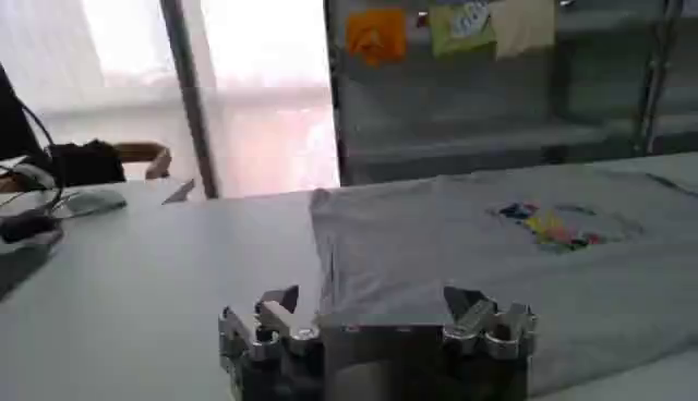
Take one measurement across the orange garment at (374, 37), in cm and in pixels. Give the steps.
Physical size ≈ 17.6 cm
Opposite edges: (346, 37), (405, 37)
Apparent size = 405 - 346 = 59 px
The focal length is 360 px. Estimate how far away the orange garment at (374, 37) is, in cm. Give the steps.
Depth = focal length * physical size / apparent size = 360 * 17.6 / 59 = 107.4 cm
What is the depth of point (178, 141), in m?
1.812
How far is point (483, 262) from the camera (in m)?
0.404
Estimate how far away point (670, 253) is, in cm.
38.6
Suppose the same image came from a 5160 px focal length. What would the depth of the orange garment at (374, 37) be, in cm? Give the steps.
Depth = focal length * physical size / apparent size = 5160 * 17.6 / 59 = 1539.3 cm
